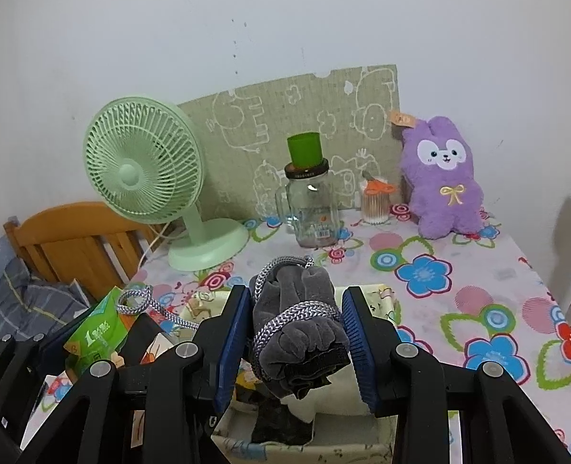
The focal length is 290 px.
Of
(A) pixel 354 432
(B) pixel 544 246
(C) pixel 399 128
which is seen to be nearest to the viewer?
(A) pixel 354 432

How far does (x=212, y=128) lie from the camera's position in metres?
0.573

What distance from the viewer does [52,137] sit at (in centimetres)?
63.5

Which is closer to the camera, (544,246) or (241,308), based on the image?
(241,308)

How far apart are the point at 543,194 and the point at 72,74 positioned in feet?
4.025

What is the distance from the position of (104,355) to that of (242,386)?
0.545 feet

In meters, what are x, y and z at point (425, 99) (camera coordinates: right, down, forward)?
(0.264, -0.250, 0.470)

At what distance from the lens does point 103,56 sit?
0.506 metres

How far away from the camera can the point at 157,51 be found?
0.495 m

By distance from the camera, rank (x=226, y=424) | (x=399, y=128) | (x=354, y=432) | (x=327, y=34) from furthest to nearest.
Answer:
(x=399, y=128), (x=327, y=34), (x=226, y=424), (x=354, y=432)

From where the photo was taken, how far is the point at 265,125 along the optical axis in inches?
21.78

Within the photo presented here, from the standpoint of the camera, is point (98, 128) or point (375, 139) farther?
point (375, 139)

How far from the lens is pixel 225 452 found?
0.144 m

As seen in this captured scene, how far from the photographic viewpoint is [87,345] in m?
0.111

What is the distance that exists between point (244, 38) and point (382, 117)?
0.308 m

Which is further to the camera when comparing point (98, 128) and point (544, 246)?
point (544, 246)

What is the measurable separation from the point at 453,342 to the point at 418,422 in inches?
11.07

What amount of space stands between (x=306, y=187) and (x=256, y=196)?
20.8cm

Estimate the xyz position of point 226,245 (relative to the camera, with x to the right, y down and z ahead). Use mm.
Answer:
(-110, 26, 542)

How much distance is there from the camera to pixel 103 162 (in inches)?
15.26

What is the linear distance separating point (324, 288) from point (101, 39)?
75.7 centimetres

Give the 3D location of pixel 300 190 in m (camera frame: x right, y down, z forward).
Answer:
(0.024, -0.065, 0.453)

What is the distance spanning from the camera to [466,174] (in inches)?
16.38
